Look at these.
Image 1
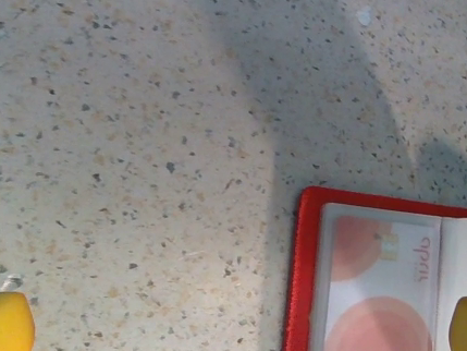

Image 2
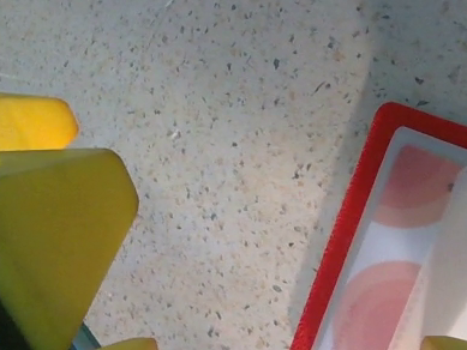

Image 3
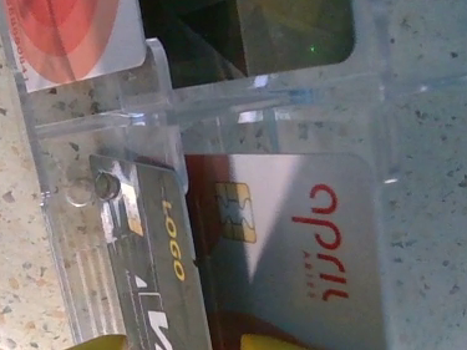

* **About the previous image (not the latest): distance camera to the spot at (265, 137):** 7.8 inches
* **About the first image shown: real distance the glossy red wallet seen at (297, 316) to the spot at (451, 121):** 4.9 inches
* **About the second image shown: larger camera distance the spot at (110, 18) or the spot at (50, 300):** The spot at (110, 18)
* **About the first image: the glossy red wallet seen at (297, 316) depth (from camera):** 6.8 inches
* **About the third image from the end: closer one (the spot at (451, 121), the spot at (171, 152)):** The spot at (171, 152)
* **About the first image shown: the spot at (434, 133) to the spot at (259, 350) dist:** 5.2 inches
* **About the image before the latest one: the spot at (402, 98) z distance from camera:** 6.1 inches
